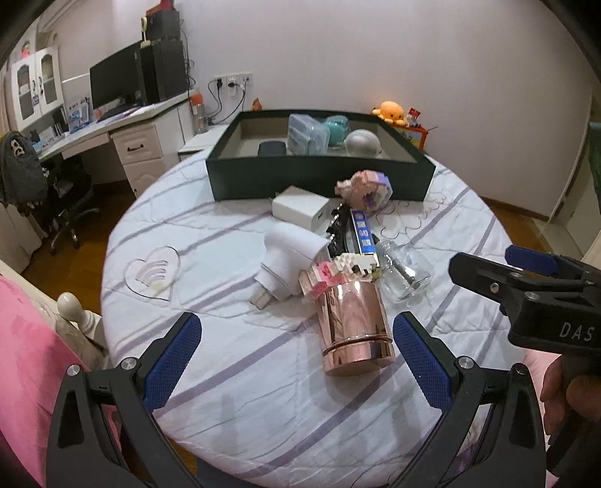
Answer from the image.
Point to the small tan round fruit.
This photo doesn't show any small tan round fruit.
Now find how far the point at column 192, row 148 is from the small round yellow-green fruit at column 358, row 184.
There isn't a small round yellow-green fruit in this view.
